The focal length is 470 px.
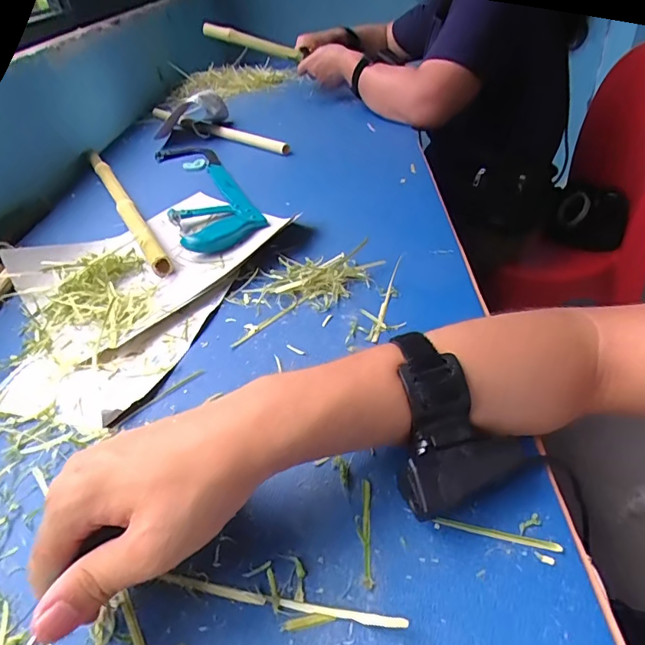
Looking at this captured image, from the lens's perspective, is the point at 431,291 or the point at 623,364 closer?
the point at 623,364

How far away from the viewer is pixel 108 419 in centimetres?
35.9

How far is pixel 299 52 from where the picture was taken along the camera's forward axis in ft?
3.000

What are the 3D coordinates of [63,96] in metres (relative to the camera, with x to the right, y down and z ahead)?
(-0.442, -0.387, 0.799)

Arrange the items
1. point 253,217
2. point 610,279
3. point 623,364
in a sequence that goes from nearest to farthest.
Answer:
point 623,364, point 253,217, point 610,279

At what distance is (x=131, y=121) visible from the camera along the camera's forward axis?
1019mm

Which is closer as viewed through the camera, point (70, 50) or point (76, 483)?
point (76, 483)

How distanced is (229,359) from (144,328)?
3.43 inches

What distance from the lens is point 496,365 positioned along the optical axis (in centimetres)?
29.0

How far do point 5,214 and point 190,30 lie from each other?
87.5 cm

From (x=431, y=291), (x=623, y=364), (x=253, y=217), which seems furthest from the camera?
(x=253, y=217)

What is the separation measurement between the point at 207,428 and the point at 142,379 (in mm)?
174

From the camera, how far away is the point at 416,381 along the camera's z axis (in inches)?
10.54

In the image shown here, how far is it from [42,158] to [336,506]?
0.733 meters

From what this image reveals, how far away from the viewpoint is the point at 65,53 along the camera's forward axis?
80.7 cm

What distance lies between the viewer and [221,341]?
43.1 cm

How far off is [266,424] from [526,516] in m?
0.165

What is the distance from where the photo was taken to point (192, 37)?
1259 mm

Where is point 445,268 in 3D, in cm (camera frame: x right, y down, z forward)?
(12.6, -5.5, 47.9)

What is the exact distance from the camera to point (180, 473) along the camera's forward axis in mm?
224

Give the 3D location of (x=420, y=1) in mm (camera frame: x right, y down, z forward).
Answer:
(186, -611, 889)

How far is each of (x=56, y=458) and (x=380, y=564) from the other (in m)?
0.246

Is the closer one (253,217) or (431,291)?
(431,291)
